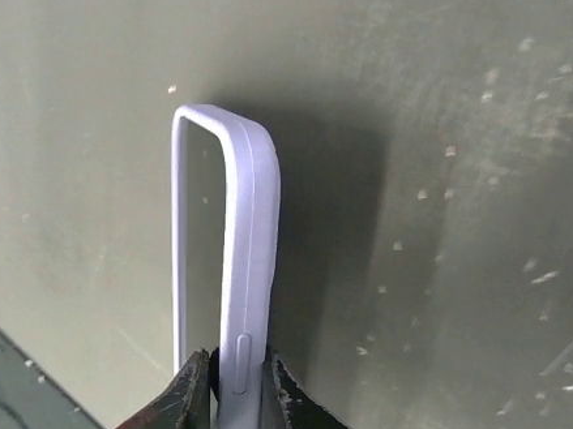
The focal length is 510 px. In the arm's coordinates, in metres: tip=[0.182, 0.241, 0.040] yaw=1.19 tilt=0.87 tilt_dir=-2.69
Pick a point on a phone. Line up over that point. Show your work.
Phone: at (239, 166)
Spot straight below the gripper: (301, 329)
Gap right in the picture ≈ 0.010 m (measured in the arm's xy plane; from this camera angle, the point appears left of the landing spot)
Gap up in the picture ≈ 0.057 m
Picture right, in the arm's axes = (cos(yaw), sin(yaw)) = (cos(1.19), sin(1.19)) = (0.372, 0.928)
Picture up, in the arm's axes = (-sin(yaw), cos(yaw)) = (-0.928, 0.372)
Move = gap right · picture right + gap up · picture up = 0.010 · (0.372, 0.928) + 0.057 · (-0.928, 0.372) = (-0.049, 0.030) m
Target = tip + move = (0.182, 0.241) + (-0.049, 0.030) = (0.133, 0.271) m
Distance to move = √((-0.049)² + 0.030²) = 0.057 m
Lined up already (within 0.02 m)? 0.057 ≥ 0.02, so no
